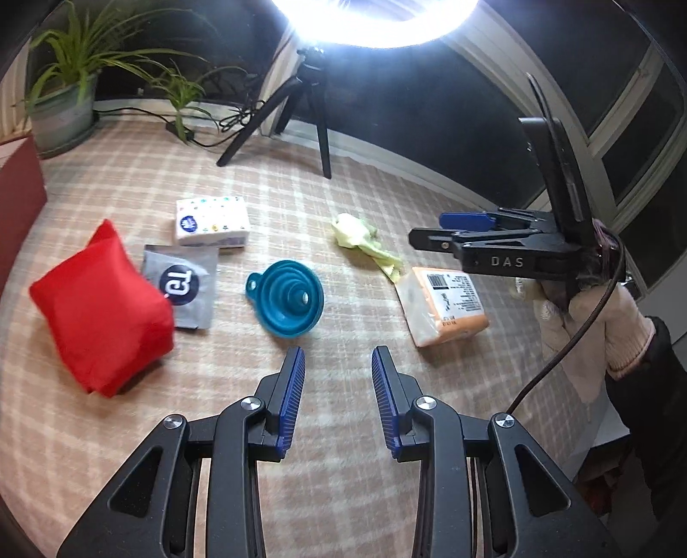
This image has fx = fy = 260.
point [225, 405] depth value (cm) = 17
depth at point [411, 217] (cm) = 45
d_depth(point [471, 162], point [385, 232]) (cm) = 20
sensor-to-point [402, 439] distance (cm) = 7
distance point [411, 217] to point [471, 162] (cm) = 33
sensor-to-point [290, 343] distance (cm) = 23
